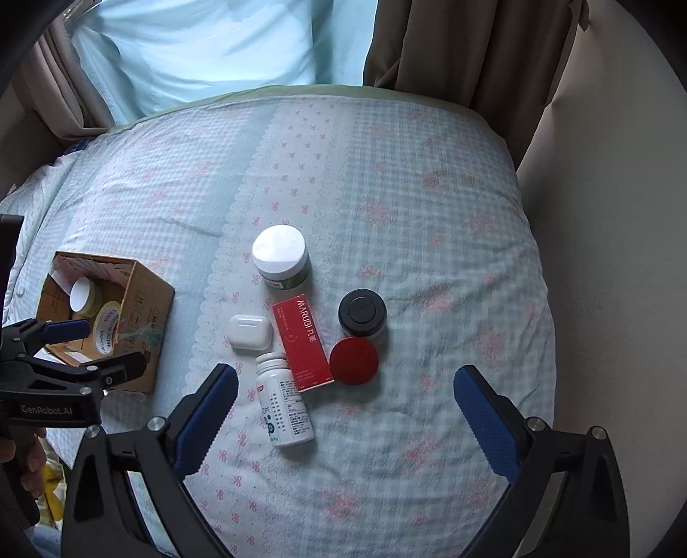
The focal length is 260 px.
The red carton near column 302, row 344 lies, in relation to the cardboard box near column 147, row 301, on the right side of it in the image.
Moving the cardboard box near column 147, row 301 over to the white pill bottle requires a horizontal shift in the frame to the right.
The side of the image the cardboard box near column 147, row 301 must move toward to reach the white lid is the right.
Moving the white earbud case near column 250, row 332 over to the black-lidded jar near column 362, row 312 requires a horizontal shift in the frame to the right.
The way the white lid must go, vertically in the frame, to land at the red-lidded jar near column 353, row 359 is down.
